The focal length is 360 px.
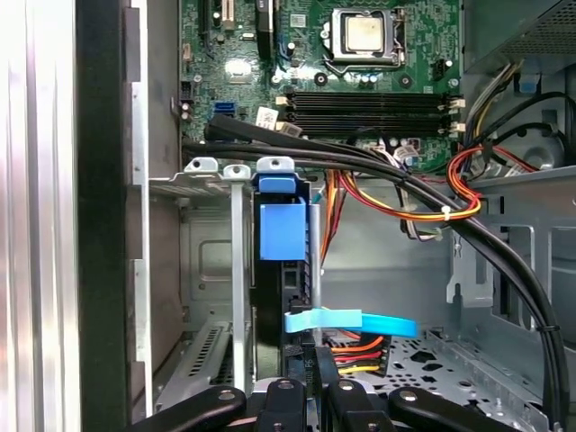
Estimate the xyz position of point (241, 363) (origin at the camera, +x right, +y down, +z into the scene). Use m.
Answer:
(-0.022, 0.068, 0.168)

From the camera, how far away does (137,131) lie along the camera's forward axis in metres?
0.152

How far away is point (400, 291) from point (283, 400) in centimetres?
25.0

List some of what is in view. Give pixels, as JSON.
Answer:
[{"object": "light blue data cable", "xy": [355, 322]}]

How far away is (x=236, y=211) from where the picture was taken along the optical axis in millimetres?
168

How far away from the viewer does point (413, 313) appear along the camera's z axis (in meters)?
0.330

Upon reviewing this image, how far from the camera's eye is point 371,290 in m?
0.327

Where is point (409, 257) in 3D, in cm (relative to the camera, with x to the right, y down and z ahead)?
(11.3, 3.5, 33.0)

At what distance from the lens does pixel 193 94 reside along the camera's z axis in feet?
0.984

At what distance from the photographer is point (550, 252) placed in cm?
21.5

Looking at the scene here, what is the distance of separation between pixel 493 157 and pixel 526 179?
0.077 meters

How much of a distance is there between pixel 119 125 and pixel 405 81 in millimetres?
253

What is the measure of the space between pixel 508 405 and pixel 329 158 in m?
0.183

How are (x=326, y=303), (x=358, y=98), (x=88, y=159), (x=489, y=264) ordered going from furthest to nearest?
(x=326, y=303) > (x=358, y=98) > (x=489, y=264) > (x=88, y=159)

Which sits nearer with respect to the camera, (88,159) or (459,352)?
(88,159)

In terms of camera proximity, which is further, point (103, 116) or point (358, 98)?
point (358, 98)

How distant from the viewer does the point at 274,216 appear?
0.539ft

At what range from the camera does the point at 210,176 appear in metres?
0.179
